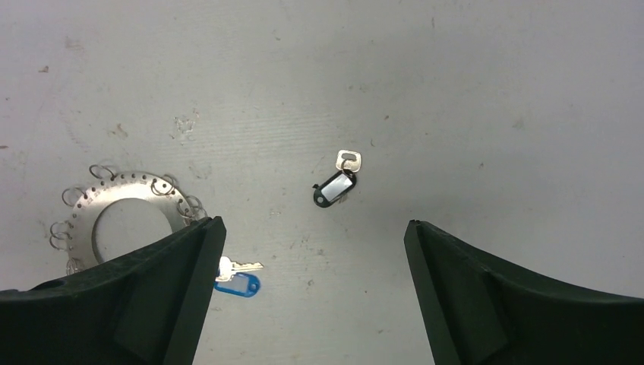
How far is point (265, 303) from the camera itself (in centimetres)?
34.3

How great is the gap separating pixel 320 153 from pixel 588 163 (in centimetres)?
27.0

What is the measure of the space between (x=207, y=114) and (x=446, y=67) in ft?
0.790

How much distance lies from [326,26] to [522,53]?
0.194 m

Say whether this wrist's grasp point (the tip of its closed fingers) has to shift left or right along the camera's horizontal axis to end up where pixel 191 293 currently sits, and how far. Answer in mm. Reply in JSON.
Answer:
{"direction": "left", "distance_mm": 41}

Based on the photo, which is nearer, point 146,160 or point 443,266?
point 443,266

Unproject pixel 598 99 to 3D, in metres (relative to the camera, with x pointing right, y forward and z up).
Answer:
(0.275, 0.322, 0.082)

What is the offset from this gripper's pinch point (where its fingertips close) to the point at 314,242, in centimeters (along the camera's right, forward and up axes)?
(-0.2, 18.8, -4.3)

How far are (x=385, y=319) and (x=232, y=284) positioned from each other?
0.163 m

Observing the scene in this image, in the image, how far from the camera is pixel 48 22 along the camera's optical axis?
1.069 ft

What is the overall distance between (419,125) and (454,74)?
0.197 feet

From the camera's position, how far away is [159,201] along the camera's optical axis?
33.6 centimetres

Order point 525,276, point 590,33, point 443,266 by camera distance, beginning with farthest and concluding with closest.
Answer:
point 590,33, point 443,266, point 525,276

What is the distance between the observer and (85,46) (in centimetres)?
32.7

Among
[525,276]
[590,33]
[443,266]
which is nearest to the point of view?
[525,276]

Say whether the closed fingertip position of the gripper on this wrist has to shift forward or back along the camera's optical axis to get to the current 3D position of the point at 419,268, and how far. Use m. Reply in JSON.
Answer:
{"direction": "back", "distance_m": 0.018}

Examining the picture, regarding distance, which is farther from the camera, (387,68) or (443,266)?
(387,68)

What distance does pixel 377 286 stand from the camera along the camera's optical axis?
0.339 m

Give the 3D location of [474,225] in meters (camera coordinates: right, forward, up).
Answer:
(0.157, 0.333, -0.044)

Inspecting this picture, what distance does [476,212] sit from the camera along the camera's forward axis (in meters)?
0.332

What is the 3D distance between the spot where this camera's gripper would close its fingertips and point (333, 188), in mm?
182

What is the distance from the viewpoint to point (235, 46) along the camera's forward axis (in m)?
0.325

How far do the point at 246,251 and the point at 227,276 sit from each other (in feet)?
0.110

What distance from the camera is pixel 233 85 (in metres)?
0.327

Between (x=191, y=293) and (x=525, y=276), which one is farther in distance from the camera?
(x=191, y=293)

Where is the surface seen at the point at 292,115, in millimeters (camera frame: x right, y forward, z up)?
(-27, 328, 66)

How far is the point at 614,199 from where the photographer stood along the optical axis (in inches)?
12.93
